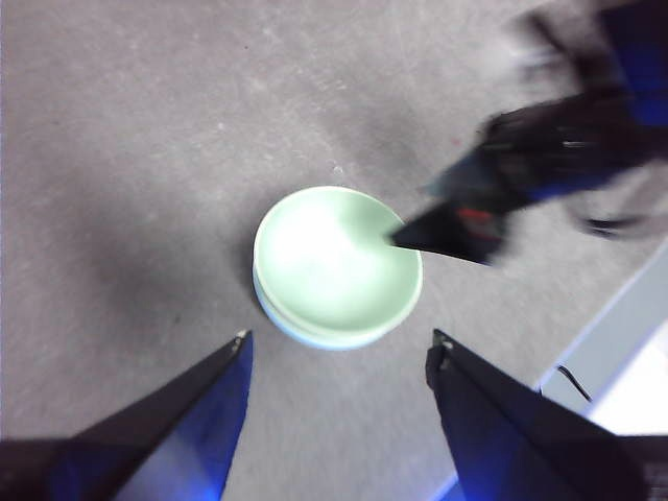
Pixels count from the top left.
- Is the top green bowl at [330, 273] within a radius of 20 inches around the gripper fingertips?
- yes
